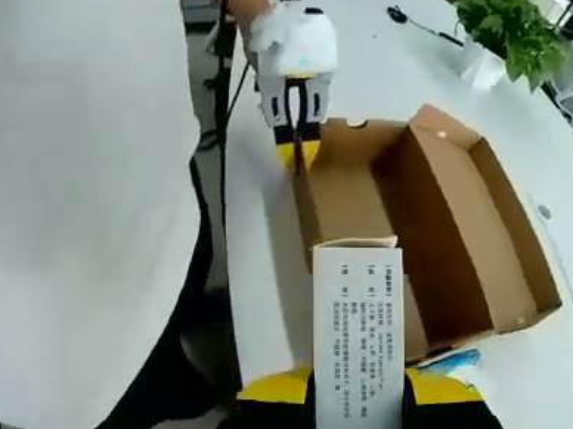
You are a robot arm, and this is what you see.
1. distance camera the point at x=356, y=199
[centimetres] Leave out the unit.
41.8
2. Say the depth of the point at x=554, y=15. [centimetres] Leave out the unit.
312.4
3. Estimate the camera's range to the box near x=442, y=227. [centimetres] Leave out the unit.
32.7
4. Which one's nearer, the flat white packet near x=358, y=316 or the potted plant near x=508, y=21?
flat white packet
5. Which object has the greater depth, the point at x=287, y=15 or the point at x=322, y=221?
point at x=322, y=221
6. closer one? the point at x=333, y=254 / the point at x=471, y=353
point at x=333, y=254
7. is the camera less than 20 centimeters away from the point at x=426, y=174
no
